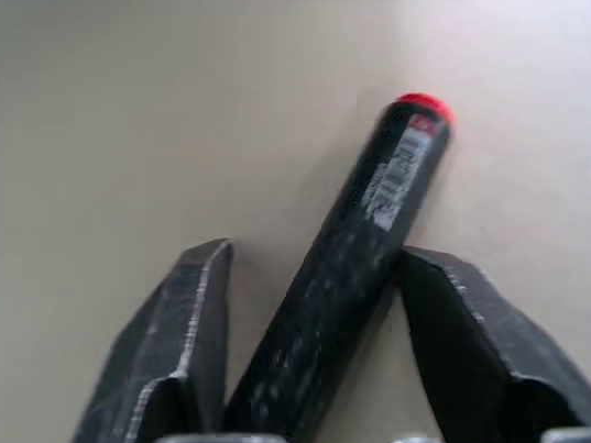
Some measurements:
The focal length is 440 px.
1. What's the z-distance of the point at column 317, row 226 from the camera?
Around 4.2in
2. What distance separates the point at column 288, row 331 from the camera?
Around 3.3in
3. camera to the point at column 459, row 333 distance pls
Around 2.7in
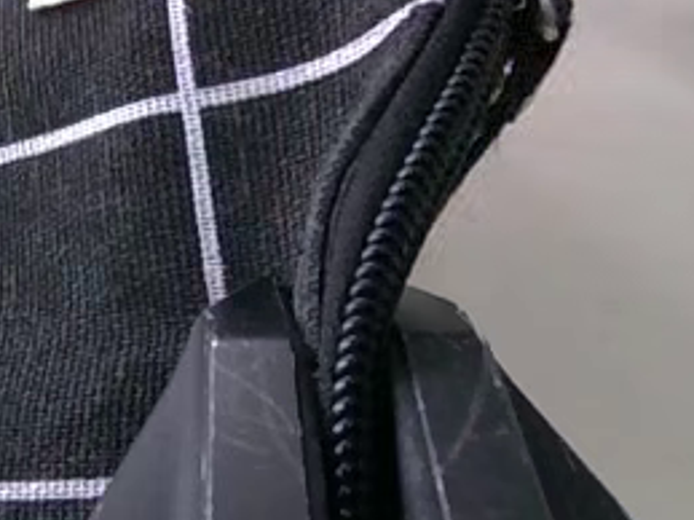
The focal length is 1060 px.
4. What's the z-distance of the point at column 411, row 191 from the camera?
Around 3.4in
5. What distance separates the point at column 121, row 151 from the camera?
Around 4.5in
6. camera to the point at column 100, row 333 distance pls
Around 4.3in
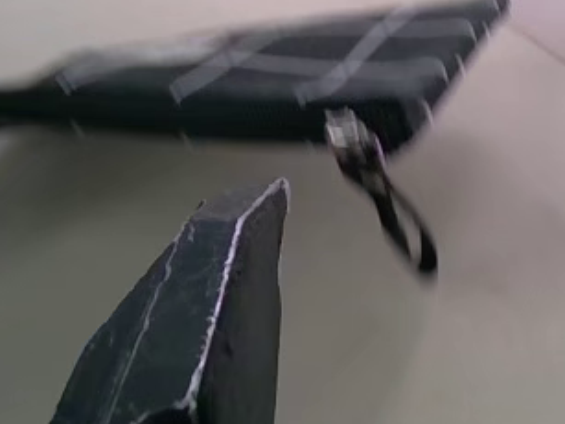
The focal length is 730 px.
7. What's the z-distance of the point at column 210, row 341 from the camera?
Around 2.6in
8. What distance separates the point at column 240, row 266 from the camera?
Around 2.9in
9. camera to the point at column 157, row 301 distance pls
Around 2.7in
